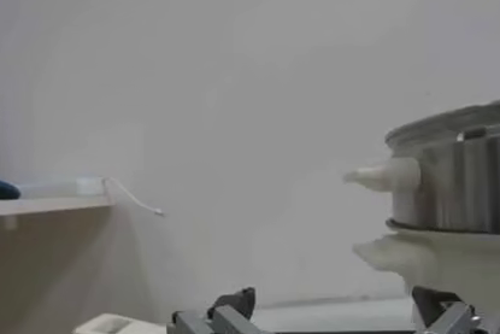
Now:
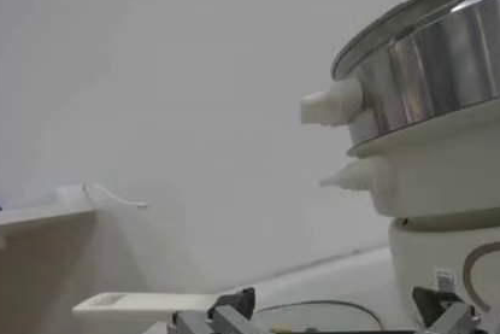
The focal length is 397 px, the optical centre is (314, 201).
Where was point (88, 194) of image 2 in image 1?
[107, 188]
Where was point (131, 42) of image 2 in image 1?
[178, 48]
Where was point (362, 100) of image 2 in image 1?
[419, 185]
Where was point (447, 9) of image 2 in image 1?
out of view
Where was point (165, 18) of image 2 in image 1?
[216, 31]
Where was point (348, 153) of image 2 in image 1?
[388, 224]
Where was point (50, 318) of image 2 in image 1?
[44, 304]
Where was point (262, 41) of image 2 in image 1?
[307, 71]
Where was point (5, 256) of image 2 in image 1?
[13, 233]
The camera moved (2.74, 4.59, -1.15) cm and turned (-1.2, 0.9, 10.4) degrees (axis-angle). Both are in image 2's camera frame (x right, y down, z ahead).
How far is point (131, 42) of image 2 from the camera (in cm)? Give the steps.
Match in image 1: (178, 48)
Lens distortion: small
Corrected for the turn = (178, 48) rotated by (1.2, -0.9, -10.4) degrees = (143, 66)
Shift in y = 66 - 42 = 24 px
Pixels from centre = 66 - 201 = -135 px
Depth = (focal length * move down - pixels from centre * move ahead) / shift = (397 * 4.59 - (-135) * (-1.15)) / 24 = (1822.23 - 155.25) / 24 = 1666.98 / 24 = 69.5 cm
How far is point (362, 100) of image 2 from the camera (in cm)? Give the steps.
Match in image 1: (419, 185)
Lens distortion: small
Corrected for the turn = (419, 185) rotated by (1.2, -0.9, -10.4) degrees = (407, 159)
Shift in y = 159 - 100 = 59 px
Pixels from centre = 159 - 201 = -42 px
Depth = (focal length * move down - pixels from centre * move ahead) / shift = (397 * 4.59 - (-42) * (-1.15)) / 59 = (1822.23 - 48.3) / 59 = 1773.93 / 59 = 30.1 cm
